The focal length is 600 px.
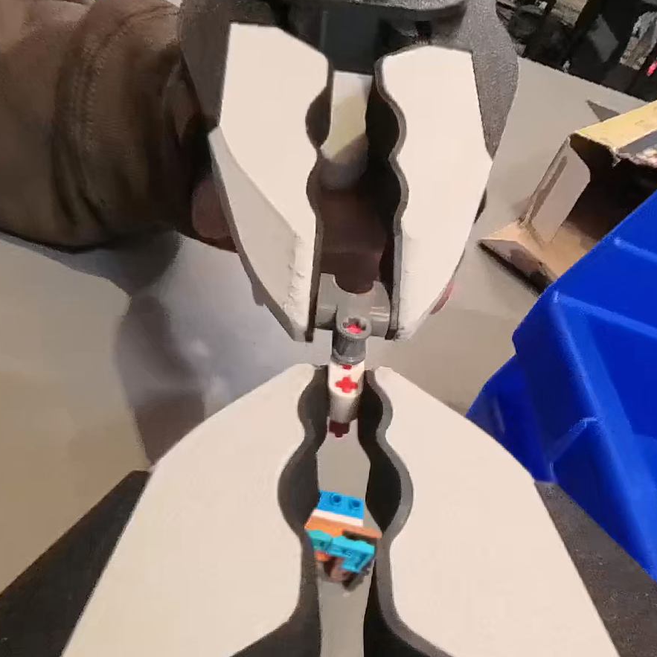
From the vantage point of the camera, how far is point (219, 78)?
0.162 m

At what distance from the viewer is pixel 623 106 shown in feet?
2.816

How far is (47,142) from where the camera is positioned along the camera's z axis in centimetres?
30.6

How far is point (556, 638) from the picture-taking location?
0.065 meters

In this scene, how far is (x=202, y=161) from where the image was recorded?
0.263m

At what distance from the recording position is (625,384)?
25.2 cm

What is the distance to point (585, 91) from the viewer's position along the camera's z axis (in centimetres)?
85.3
